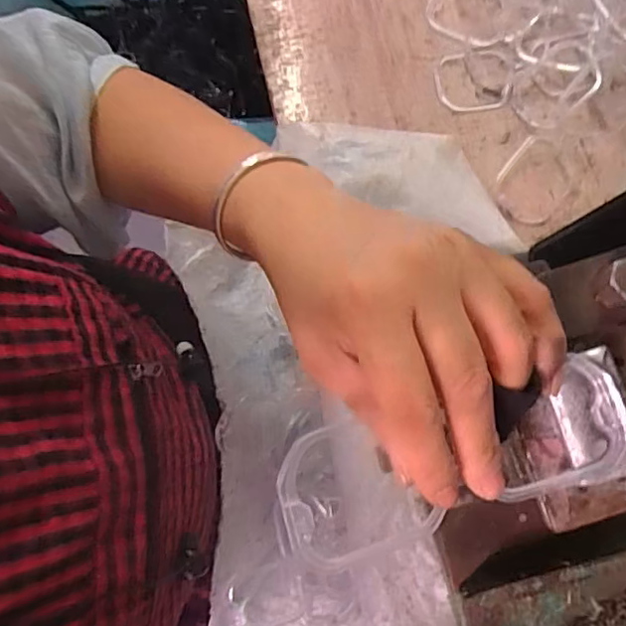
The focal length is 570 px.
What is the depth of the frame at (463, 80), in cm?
51.6
